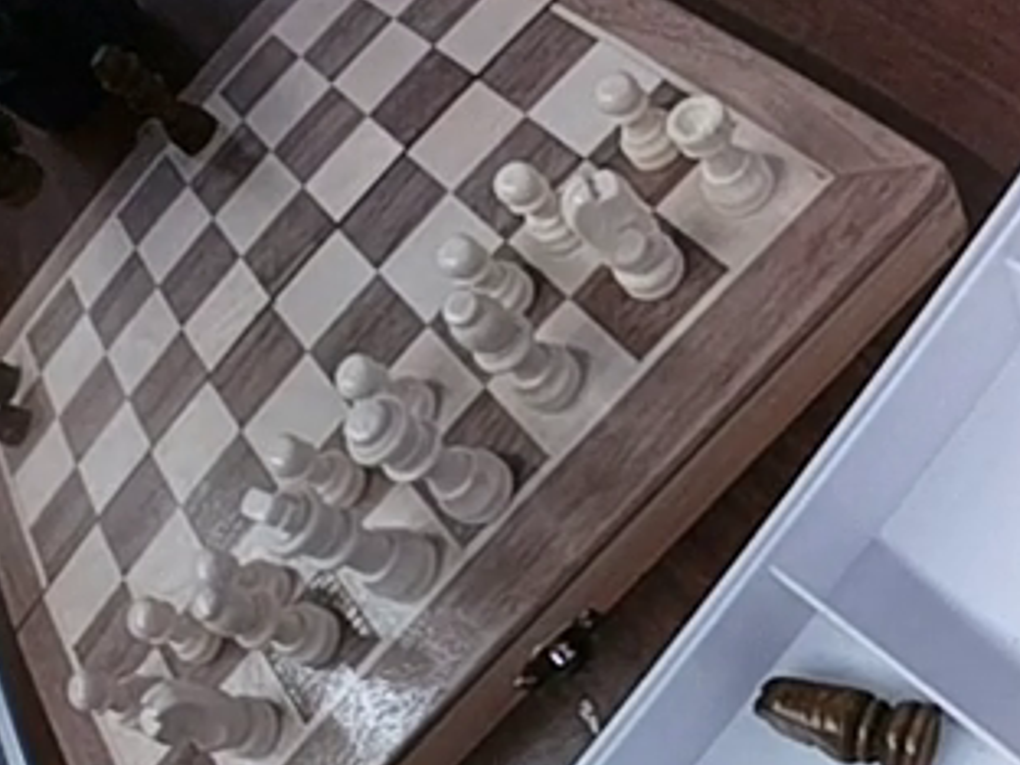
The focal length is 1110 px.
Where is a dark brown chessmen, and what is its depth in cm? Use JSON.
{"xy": [861, 730], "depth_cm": 21.7}
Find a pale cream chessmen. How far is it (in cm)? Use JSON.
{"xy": [737, 181], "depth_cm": 24.7}
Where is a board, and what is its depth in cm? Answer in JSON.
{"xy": [433, 50], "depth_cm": 32.4}
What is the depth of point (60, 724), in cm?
31.5
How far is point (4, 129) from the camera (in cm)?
27.6
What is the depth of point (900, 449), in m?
0.227
